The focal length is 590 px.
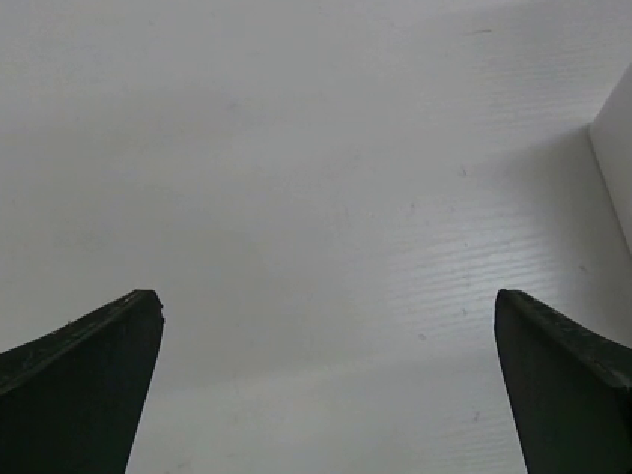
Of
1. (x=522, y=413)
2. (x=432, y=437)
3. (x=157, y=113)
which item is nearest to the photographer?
(x=522, y=413)

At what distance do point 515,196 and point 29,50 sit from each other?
294 mm

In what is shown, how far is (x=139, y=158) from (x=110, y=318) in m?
0.221

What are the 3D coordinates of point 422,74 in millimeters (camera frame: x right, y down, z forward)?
(60, -92, 331)

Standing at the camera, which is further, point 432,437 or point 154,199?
point 154,199

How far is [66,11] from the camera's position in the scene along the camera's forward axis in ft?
1.186

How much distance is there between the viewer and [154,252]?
314mm

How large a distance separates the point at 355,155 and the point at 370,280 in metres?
0.070

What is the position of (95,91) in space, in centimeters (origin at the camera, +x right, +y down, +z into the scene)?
(-12.6, -8.4, 34.4)

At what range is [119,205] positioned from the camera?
12.72 inches

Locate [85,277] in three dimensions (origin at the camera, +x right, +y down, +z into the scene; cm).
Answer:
(-12.0, 2.1, 31.3)

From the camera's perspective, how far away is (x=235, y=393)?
0.290 meters

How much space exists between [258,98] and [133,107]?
71 mm

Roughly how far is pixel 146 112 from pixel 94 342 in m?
0.248

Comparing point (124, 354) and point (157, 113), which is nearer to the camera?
point (124, 354)

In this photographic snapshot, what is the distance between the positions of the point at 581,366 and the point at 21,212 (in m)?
0.312

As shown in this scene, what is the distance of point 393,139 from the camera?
1.053 feet

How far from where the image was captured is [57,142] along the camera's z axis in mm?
337

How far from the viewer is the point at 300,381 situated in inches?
11.37

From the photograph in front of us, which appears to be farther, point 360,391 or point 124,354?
point 360,391

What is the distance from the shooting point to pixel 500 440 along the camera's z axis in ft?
0.895

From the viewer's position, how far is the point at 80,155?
33.3 centimetres

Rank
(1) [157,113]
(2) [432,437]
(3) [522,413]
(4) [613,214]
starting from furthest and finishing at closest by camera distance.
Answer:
(1) [157,113] > (4) [613,214] > (2) [432,437] > (3) [522,413]
